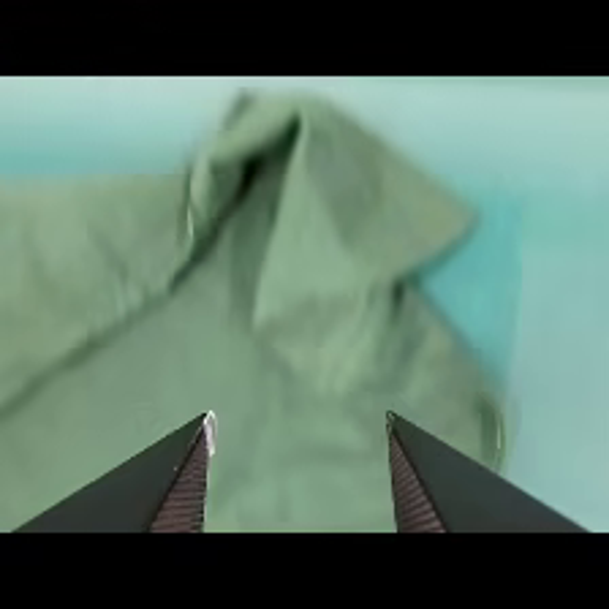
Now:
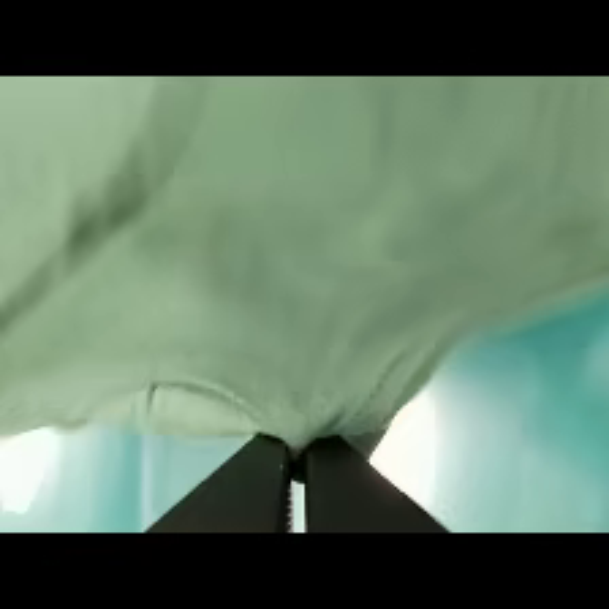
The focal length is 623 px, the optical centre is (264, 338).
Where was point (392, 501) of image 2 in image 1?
on the gripper
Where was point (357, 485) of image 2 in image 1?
on the gripper
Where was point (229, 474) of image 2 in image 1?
on the gripper
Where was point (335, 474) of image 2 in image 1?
on the gripper
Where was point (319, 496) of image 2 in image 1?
on the gripper
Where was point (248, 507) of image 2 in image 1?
on the gripper
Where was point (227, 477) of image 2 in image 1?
on the gripper
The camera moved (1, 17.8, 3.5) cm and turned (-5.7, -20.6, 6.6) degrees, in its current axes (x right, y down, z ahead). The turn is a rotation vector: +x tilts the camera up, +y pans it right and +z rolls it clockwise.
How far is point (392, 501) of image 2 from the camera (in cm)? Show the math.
Match in image 1: it moves with the camera, so can't triangulate
Depth ≈ 11.3 cm
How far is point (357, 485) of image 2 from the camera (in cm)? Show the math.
Match in image 1: it moves with the camera, so can't triangulate
Depth ≈ 12.0 cm
